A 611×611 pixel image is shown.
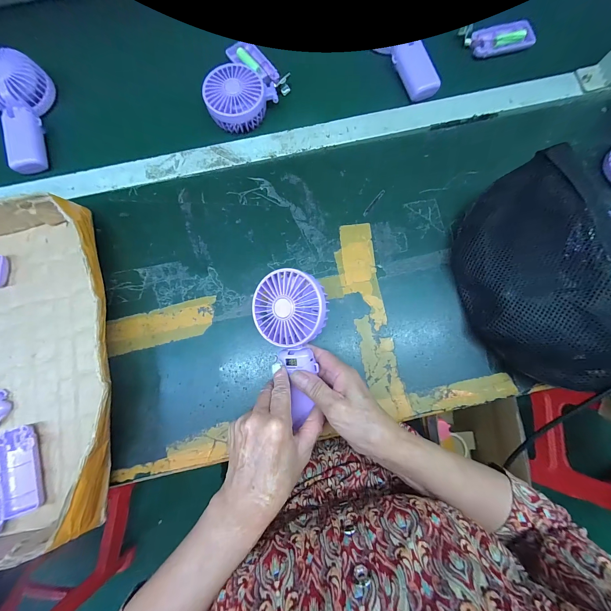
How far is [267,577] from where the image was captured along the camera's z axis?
20.5 cm

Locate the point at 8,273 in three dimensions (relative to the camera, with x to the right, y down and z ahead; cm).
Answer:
(-41.4, -4.5, 37.2)

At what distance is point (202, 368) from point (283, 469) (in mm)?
177

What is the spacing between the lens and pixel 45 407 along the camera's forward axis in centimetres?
33.8

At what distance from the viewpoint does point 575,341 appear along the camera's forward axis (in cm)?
28.3

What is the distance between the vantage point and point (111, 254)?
1.234ft

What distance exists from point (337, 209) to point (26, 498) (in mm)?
530

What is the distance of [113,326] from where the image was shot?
356 mm

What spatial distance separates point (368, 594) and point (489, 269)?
33.2 centimetres

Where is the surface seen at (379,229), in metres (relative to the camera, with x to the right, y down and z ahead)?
(0.105, -0.108, 0.382)

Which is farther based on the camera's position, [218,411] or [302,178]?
[302,178]

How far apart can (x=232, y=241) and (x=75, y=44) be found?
601 millimetres

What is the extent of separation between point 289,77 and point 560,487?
4.302 ft

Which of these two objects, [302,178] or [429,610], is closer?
[429,610]

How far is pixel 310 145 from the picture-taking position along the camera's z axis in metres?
0.404

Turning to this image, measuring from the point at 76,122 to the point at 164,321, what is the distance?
51.8 cm

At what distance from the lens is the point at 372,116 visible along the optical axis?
0.409 m

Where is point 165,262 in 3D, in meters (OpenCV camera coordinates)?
(-0.197, -0.061, 0.377)

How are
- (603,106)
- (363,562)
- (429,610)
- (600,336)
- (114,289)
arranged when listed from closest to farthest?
1. (429,610)
2. (363,562)
3. (600,336)
4. (114,289)
5. (603,106)

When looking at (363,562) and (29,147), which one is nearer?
(363,562)

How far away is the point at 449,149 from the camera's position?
0.408m

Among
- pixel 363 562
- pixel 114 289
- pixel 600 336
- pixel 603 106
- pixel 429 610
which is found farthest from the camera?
pixel 603 106

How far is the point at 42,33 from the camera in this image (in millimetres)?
532
